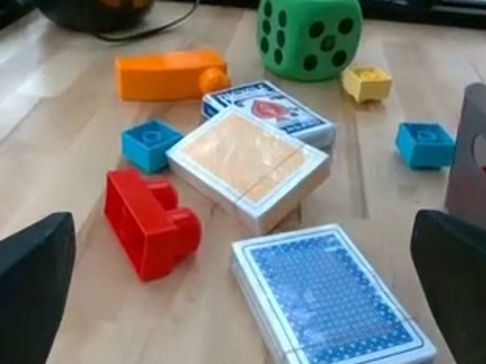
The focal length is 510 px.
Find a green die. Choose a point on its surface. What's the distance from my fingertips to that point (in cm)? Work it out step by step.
Where the fingertips would meet: pixel (249, 231), depth ≈ 11.0 cm
Green die: pixel (311, 11), depth ≈ 46.9 cm
Ahead = object depth - fingertip depth = 46.9 - 11.0 = 35.9 cm
Right of the fingertips ≈ 9.1 cm
Down from the fingertips ≈ -14.0 cm
Distance = √(ahead² + right² + down²) = √(35.9² + 9.1² + (-14.0)²) = 39.6 cm
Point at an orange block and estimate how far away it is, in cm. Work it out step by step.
Location: (174, 76)
Edge pixels: (116, 80), (227, 71)
Size in the image = √((227 - 116)² + (80 - 71)²) = 111 px
Physical size ≈ 10.0 cm
Depth = focal length · physical size / size in the image = 510 · 10.0 / 111 = 45.9 cm
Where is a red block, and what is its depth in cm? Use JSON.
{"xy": [157, 229], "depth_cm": 27.4}
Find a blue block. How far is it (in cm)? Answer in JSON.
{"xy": [146, 140], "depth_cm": 36.4}
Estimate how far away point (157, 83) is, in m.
0.459
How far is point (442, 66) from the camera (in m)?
0.559
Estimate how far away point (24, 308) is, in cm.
8.4
